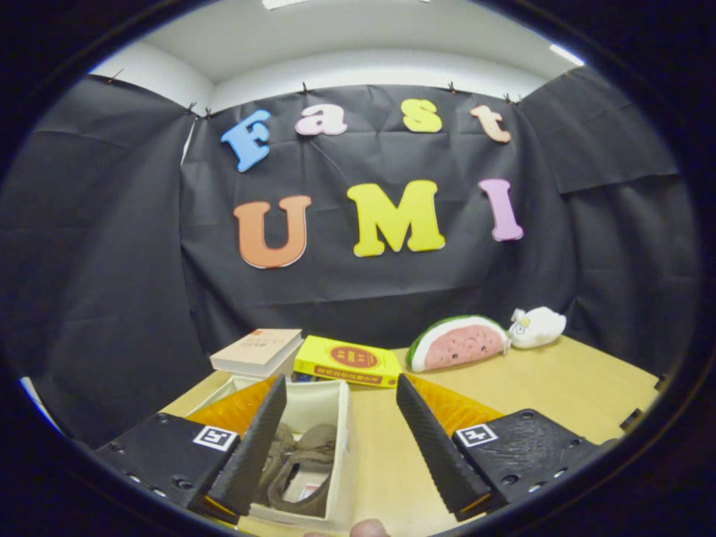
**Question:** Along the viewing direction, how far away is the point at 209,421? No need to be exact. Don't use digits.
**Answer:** Seven centimetres

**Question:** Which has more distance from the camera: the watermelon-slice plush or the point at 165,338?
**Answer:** The point at 165,338

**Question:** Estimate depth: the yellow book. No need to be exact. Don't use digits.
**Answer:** Fifty-three centimetres

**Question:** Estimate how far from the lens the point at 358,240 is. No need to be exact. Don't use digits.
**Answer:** Ninety-one centimetres

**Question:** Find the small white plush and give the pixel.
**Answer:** 538,327

